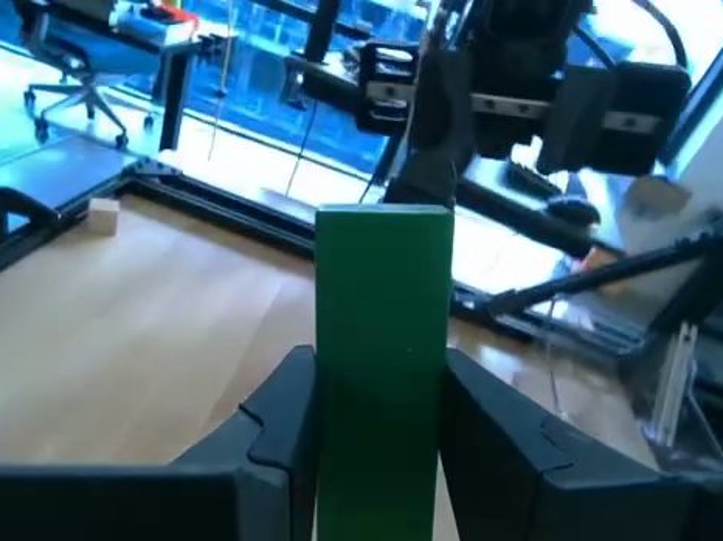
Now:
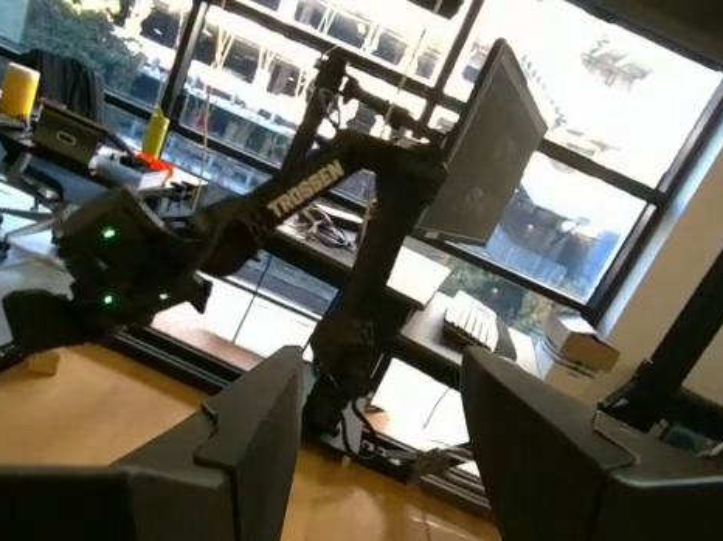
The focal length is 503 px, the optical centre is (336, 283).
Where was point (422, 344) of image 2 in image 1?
[488, 188]
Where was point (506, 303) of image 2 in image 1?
hidden
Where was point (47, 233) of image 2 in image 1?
[81, 107]
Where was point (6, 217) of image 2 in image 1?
[39, 94]
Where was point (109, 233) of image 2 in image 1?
moved
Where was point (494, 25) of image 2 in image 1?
out of view
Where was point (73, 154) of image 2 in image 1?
[93, 10]
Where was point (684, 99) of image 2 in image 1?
out of view
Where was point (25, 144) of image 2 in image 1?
[40, 4]
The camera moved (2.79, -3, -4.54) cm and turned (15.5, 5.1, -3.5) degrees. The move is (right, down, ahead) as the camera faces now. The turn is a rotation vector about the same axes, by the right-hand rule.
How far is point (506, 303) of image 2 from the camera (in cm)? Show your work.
In image 1: hidden, so can't triangulate
Depth ≈ 358.5 cm
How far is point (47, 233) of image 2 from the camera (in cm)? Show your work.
In image 1: (81, 107)
Lens distortion: small
Without the rotation = (81, 107) rotated by (-15.5, -5.1, 3.5) degrees = (47, 229)
Shift in y = 229 − 233 = -4 px, too small to triangulate
Depth ≈ 306.4 cm
